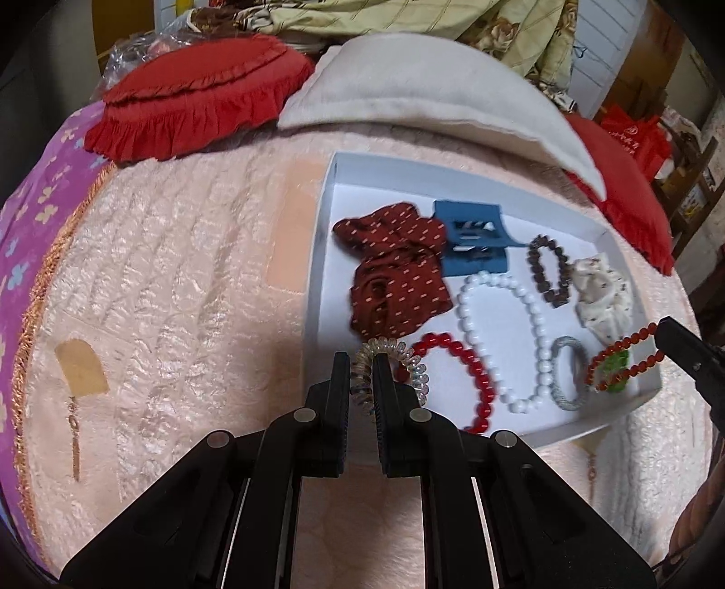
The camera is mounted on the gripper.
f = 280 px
Query: is the point at (495, 137) behind the point at (250, 409) depth-wise
True or false?
Result: True
Query: Based on this photo, what's the distance between the point at (286, 130) and the point at (250, 409)? (Unit: centimetres) Leave out the unit.
Result: 26.7
Query: Estimate how far from the lens the point at (428, 282) is. (Unit: centimetres) Leave out the unit.
Result: 15.0
Query: Depth of the point at (239, 283) from the viewer? (Unit: centimetres) Leave out the unit.
Result: 16.5
Query: I'd like to know the distance between the point at (495, 137) and the point at (480, 325). (Unit: centimetres) Leave out the unit.
Result: 22.2
